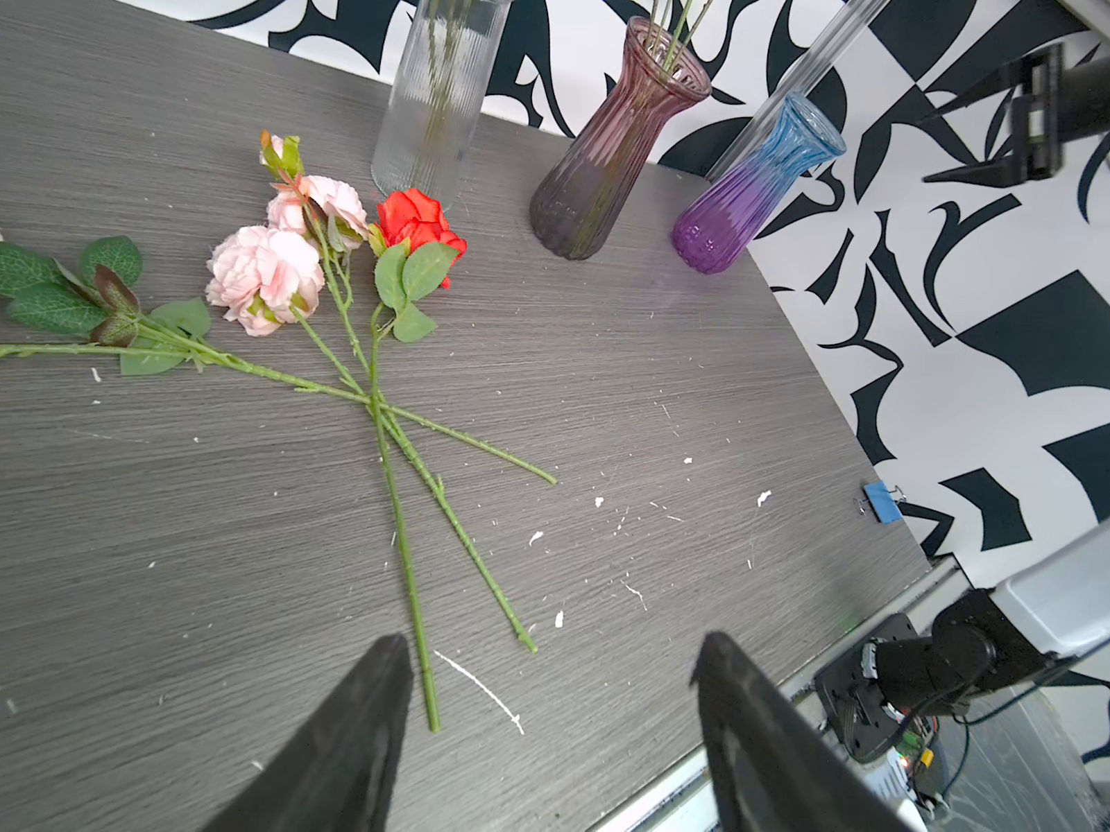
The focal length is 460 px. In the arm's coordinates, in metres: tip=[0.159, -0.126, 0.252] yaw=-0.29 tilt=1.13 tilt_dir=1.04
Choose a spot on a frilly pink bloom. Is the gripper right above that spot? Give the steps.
Frilly pink bloom: pixel (266, 261)
Going straight down, the gripper lands at: (356, 716)
Gap right in the picture ≈ -0.123 m
Gap up in the picture ≈ 0.249 m
Picture right, in the arm's axes = (cos(yaw), sin(yaw)) = (cos(-0.29), sin(-0.29)) = (0.958, -0.286)
Picture up, in the arm's axes = (-sin(yaw), cos(yaw)) = (0.286, 0.958)
Move = gap right × picture right + gap up × picture up = -0.123 × (0.958, -0.286) + 0.249 × (0.286, 0.958) = (-0.047, 0.274) m
New position = tip + move = (0.159, -0.126) + (-0.047, 0.274) = (0.112, 0.148) m
Length of the move = √((-0.047)² + 0.274²) = 0.278 m
Lined up (within 0.02 m)? 0.278 ≥ 0.02, so no
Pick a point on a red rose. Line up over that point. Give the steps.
Red rose: pixel (414, 220)
Going straight down, the gripper lands at: (356, 716)
Gap right in the picture ≈ -0.035 m (measured in the arm's xy plane; from this camera angle, the point appears right of the landing spot)
Gap up in the picture ≈ 0.334 m
Picture right, in the arm's axes = (cos(yaw), sin(yaw)) = (cos(-0.29), sin(-0.29)) = (0.958, -0.286)
Picture up, in the arm's axes = (-sin(yaw), cos(yaw)) = (0.286, 0.958)
Move = gap right × picture right + gap up × picture up = -0.035 × (0.958, -0.286) + 0.334 × (0.286, 0.958) = (0.062, 0.330) m
New position = tip + move = (0.159, -0.126) + (0.062, 0.330) = (0.221, 0.204) m
Length of the move = √(0.062² + 0.330²) = 0.336 m
Lined up before moving (within 0.02 m)? 0.336 ≥ 0.02, so no
